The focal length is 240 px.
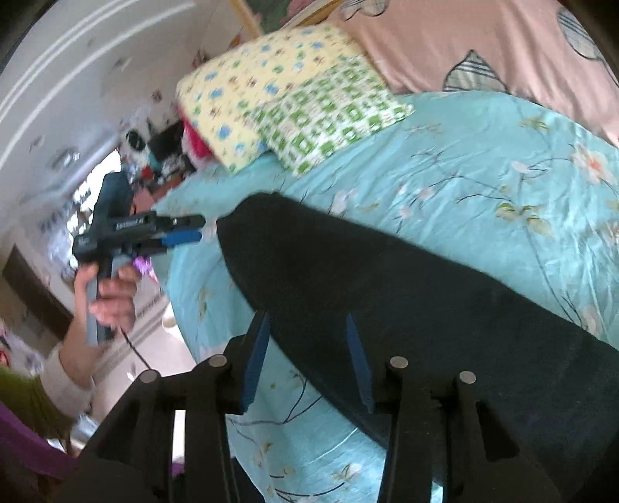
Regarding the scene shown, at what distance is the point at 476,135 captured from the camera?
0.302m

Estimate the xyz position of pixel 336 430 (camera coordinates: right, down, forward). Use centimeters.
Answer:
(2.1, 12.8, 13.9)

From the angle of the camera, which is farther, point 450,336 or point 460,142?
point 460,142

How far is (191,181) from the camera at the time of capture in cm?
58.3

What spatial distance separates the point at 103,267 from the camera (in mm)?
201

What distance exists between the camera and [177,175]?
2.318 m

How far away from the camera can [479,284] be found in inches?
6.13

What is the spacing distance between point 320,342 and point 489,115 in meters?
0.495

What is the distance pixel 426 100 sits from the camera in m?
0.423

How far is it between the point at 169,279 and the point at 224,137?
34.5 cm

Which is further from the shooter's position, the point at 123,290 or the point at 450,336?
the point at 123,290

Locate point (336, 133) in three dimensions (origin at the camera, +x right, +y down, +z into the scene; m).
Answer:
(0.064, -0.266, 0.468)

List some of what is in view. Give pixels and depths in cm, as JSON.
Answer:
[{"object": "pants", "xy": [406, 294], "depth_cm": 17.9}]

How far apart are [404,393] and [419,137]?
1.491 ft

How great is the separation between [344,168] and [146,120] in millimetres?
2898

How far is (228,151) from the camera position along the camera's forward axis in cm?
51.3

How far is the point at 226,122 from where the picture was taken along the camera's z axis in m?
0.483

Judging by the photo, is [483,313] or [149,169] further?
[149,169]
